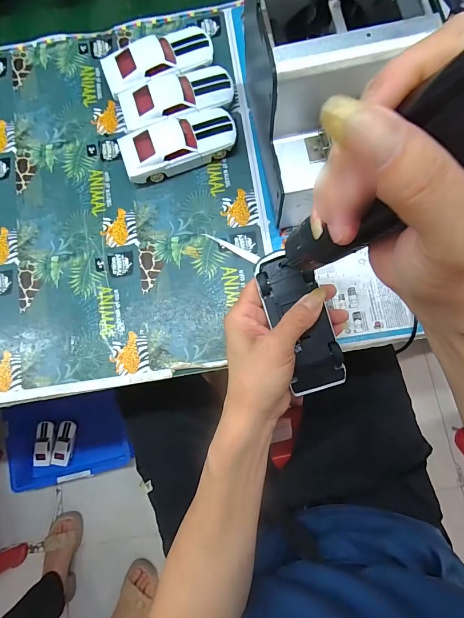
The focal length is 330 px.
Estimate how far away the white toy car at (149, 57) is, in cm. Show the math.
Edges: (104, 75), (211, 39)
True size ≈ 13.3 cm
Size in pixels = √((211 - 104)² + (75 - 39)²) = 113 px
Distance from the camera = focal length × true size / size in pixels = 330 × 13.3 / 113 = 38.8 cm
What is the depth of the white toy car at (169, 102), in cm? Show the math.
Edges: (121, 110), (233, 82)
True size ≈ 13.3 cm
Size in pixels = √((233 - 121)² + (110 - 82)²) = 115 px
Distance from the camera = focal length × true size / size in pixels = 330 × 13.3 / 115 = 38.2 cm
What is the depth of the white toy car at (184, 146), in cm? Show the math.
Edges: (123, 163), (235, 122)
True size ≈ 13.5 cm
Size in pixels = √((235 - 123)² + (163 - 122)²) = 119 px
Distance from the camera = focal length × true size / size in pixels = 330 × 13.5 / 119 = 37.4 cm
